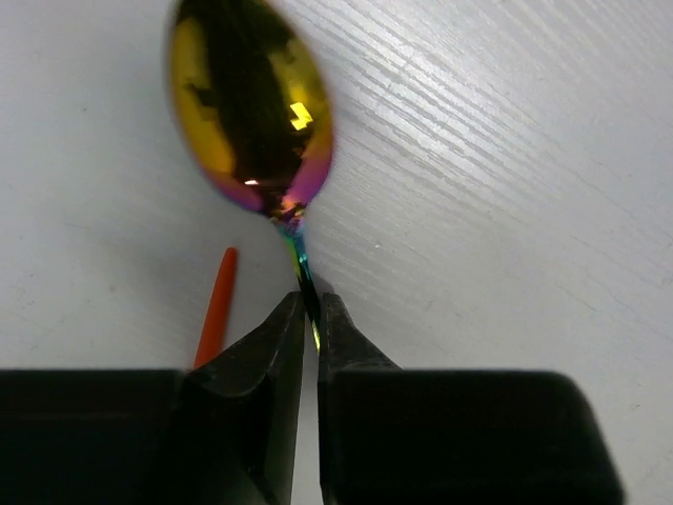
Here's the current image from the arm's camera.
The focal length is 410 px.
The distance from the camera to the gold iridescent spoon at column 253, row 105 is 11.0 centimetres.
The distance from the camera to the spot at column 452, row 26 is 12.0 centimetres.
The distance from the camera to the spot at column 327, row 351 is 9.1 centimetres.
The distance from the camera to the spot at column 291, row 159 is 11.7 centimetres.
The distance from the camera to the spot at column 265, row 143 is 11.4 centimetres.
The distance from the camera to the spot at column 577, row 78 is 12.8 centimetres.
